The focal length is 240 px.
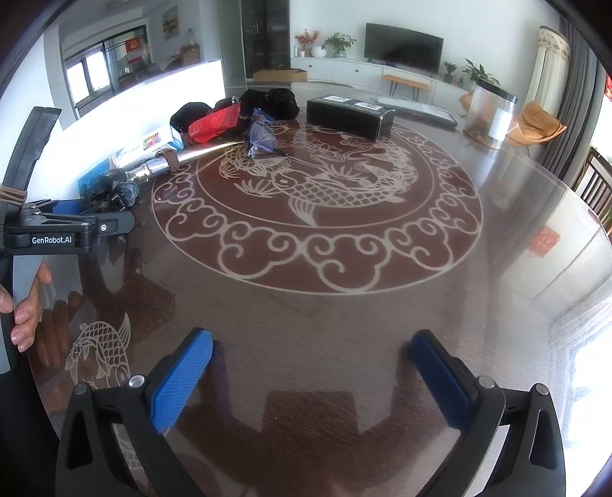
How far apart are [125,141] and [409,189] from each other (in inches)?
14.80

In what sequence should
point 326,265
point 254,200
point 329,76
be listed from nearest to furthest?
point 326,265 < point 254,200 < point 329,76

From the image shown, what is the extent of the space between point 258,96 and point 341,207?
9.63 inches

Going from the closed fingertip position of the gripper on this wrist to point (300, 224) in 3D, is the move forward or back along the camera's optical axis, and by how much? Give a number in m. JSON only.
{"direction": "forward", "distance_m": 0.033}

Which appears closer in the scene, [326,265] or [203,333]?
[203,333]

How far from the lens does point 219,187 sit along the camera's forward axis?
0.190 metres

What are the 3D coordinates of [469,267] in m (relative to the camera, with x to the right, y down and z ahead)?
(0.114, 0.003, 0.141)

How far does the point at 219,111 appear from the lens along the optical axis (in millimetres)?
200

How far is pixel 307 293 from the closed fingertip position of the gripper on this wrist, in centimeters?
1.9

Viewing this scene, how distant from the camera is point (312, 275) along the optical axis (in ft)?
0.452

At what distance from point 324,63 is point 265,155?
2.914 meters

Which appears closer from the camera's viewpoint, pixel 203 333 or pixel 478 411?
pixel 478 411

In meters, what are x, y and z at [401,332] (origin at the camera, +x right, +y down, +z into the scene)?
(0.049, 0.038, 0.117)

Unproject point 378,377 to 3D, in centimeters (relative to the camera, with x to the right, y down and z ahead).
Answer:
(3.3, 5.7, 10.3)

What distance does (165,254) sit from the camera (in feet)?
0.482

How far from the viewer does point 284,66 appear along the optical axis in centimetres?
230.2

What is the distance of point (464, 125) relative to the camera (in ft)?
1.028

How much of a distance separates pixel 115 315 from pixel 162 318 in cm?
4.5

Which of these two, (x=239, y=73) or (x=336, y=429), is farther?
(x=239, y=73)

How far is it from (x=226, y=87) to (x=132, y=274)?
619 millimetres

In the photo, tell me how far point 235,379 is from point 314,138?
0.825 feet

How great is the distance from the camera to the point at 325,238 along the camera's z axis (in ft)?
0.506

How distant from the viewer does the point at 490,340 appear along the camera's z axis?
0.358 ft

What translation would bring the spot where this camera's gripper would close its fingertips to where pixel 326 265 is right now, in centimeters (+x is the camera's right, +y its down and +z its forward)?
(0.8, -3.5, 1.3)

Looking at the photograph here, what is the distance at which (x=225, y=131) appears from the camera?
201 mm

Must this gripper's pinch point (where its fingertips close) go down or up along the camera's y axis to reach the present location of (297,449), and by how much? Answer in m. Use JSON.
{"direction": "down", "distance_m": 0.049}

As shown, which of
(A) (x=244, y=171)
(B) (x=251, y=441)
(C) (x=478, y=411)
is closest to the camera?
(C) (x=478, y=411)
